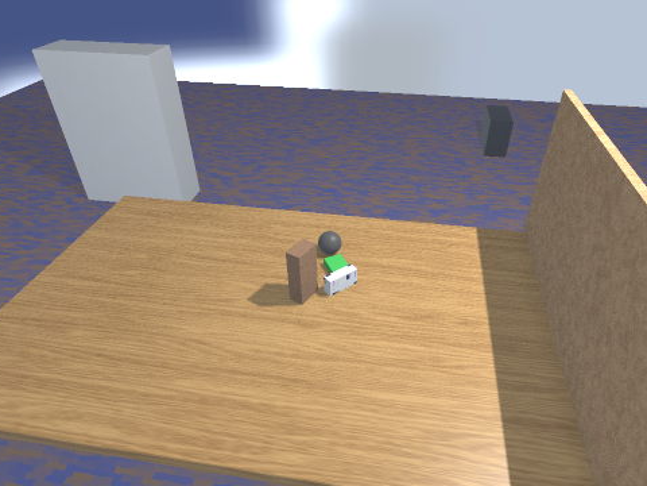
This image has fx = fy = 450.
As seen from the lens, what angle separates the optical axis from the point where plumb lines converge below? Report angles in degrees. 54°
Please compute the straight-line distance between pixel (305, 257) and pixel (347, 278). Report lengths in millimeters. 150 mm
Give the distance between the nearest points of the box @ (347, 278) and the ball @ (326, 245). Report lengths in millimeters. 92 mm
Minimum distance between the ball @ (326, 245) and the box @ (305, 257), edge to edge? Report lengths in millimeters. 118 mm
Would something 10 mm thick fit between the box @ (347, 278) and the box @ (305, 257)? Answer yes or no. Yes
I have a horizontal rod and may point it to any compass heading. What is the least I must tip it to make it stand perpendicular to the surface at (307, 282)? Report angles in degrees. 0°
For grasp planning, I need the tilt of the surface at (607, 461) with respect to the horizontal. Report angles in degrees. 90°
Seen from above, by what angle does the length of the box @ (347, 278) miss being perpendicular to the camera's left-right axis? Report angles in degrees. 56°
